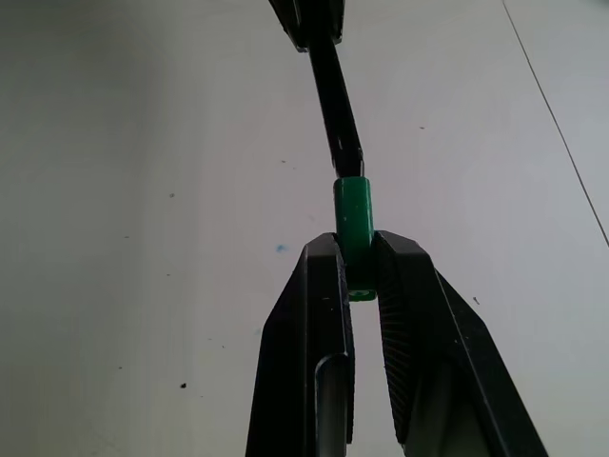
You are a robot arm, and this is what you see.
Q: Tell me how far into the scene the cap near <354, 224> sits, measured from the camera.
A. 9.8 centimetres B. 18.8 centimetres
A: A. 9.8 centimetres
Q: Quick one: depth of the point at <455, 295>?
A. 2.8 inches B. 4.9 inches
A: A. 2.8 inches
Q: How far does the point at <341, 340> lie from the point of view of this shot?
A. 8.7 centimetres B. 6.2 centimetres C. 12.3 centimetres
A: B. 6.2 centimetres
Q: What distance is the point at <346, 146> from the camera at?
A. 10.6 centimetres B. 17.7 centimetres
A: A. 10.6 centimetres
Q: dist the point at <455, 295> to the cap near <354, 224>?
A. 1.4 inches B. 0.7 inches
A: A. 1.4 inches
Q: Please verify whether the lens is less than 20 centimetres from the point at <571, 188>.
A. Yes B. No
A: B. No
